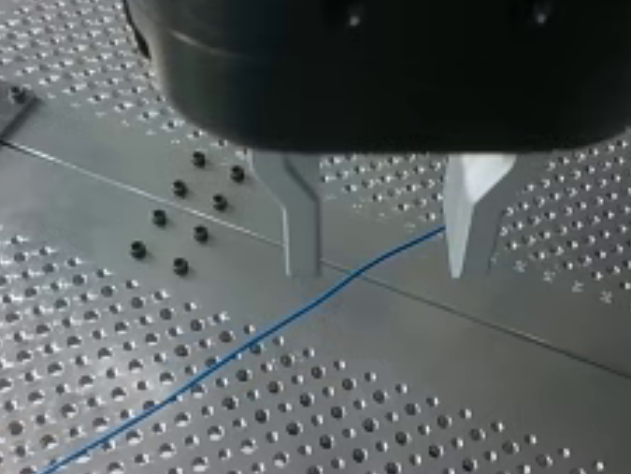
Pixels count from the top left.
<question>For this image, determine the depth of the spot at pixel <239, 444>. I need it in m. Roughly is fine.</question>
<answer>around 0.48 m</answer>
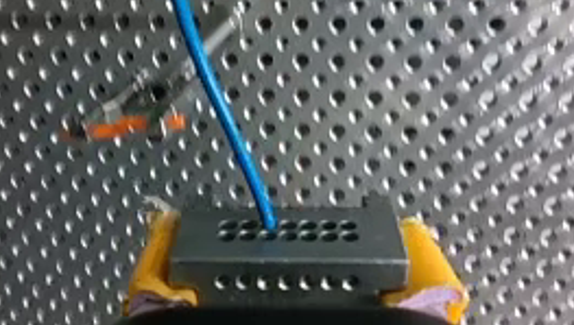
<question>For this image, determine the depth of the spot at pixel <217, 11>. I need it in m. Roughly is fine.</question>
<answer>around 0.35 m</answer>
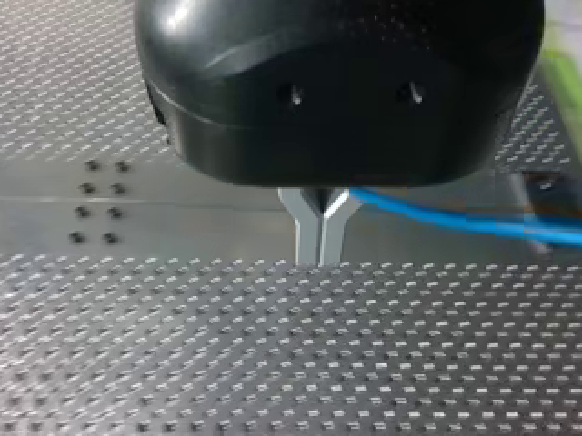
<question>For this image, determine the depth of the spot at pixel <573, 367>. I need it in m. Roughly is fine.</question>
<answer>around 0.47 m</answer>
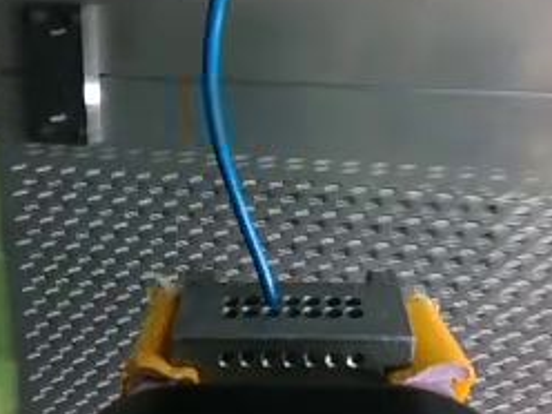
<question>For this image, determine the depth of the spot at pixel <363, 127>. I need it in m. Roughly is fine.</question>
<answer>around 0.46 m</answer>
